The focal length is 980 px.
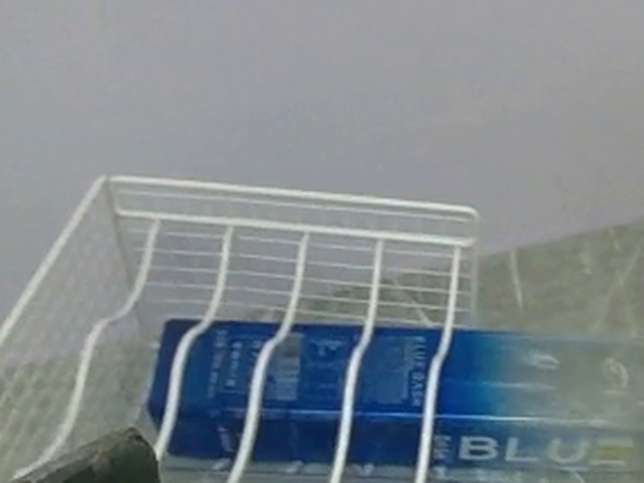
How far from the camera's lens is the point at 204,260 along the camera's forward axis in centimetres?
61.9

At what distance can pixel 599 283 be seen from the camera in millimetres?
673

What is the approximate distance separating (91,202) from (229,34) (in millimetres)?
125

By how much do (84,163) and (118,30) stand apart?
8.2 cm

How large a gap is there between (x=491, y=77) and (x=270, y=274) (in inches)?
7.48

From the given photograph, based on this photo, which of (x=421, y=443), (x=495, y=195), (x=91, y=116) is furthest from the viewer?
(x=495, y=195)

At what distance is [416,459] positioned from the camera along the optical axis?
51.8 centimetres

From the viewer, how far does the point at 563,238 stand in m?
0.717

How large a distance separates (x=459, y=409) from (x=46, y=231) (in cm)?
27.4

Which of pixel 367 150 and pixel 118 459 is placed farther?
pixel 367 150

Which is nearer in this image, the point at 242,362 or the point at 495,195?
the point at 242,362

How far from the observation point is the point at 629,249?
0.701 meters

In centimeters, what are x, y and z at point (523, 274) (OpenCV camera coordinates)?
(14.5, 2.4, 68.8)

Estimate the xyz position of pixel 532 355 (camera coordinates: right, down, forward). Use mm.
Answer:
(113, 61, 512)

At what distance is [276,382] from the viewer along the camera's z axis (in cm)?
51.9

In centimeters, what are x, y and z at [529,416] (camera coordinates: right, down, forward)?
(10.9, 9.2, 49.7)

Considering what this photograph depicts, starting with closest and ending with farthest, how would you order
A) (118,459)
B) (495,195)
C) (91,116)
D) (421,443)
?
(118,459) → (421,443) → (91,116) → (495,195)

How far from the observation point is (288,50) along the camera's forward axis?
588 millimetres

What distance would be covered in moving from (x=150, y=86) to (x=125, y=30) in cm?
3.4

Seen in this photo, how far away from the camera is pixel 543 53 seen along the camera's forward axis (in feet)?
2.065

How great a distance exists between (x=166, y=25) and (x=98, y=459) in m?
0.459

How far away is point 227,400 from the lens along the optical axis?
1.694 feet
